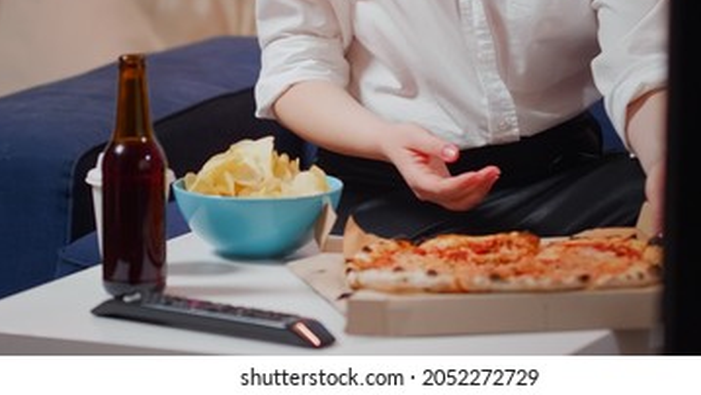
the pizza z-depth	223 cm
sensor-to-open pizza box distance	214 cm
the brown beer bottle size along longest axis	22 cm
